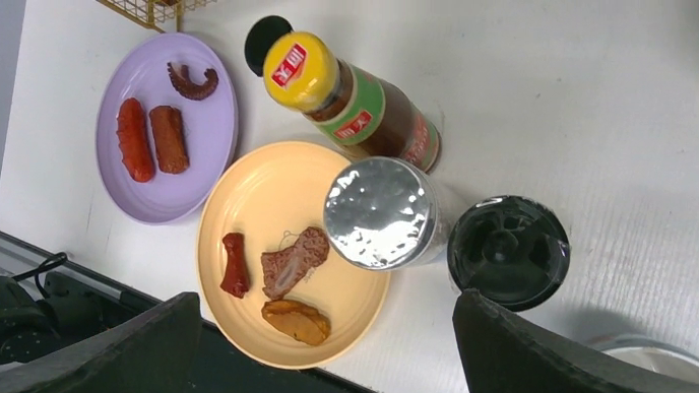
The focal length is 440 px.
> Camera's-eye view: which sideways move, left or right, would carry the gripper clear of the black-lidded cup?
left
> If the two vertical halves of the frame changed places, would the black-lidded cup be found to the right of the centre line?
no
